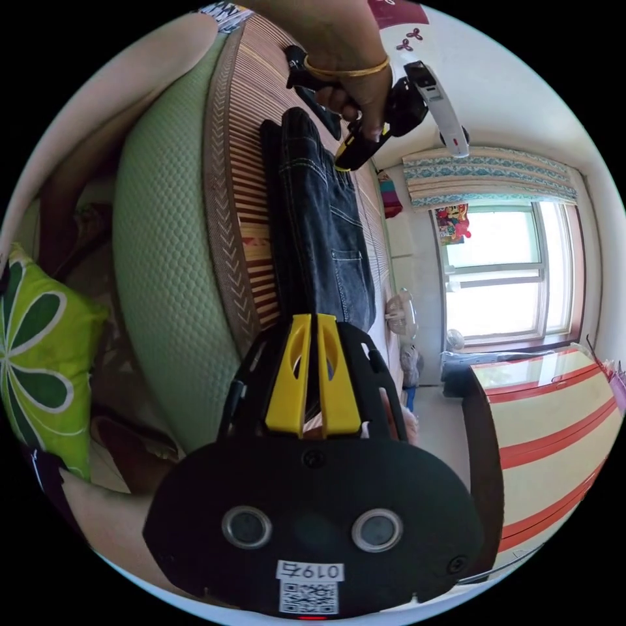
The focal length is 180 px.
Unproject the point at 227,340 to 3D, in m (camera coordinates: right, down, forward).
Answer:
(-0.101, 0.024, 0.197)

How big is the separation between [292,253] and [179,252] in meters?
0.154

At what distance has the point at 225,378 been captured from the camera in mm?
194

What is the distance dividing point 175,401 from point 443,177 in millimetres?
2873

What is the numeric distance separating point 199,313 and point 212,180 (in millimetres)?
163

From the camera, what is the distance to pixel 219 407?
18.9cm

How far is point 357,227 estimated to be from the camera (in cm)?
45.9

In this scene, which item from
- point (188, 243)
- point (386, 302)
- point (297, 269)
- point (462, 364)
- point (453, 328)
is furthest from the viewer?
point (453, 328)

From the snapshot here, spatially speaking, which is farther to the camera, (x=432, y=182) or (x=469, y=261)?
(x=469, y=261)

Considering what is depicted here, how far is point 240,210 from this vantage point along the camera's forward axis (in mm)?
204

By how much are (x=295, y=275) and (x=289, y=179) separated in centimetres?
15.2

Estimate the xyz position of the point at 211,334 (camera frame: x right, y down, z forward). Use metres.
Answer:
(-0.115, 0.017, 0.184)

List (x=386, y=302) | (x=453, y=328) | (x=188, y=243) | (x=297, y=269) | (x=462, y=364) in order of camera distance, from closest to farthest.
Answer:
(x=188, y=243), (x=297, y=269), (x=386, y=302), (x=462, y=364), (x=453, y=328)

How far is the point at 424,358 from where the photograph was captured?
97.50 inches

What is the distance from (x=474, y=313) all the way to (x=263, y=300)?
3229mm

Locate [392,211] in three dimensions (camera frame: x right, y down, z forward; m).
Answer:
(1.024, -1.402, 2.026)

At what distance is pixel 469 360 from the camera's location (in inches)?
71.32

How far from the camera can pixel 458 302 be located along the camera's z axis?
2.272 meters

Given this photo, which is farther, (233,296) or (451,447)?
(451,447)

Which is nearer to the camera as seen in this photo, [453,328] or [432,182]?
[432,182]

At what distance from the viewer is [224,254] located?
0.626 ft

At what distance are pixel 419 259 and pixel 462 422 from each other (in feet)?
7.203

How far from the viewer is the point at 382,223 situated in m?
1.702
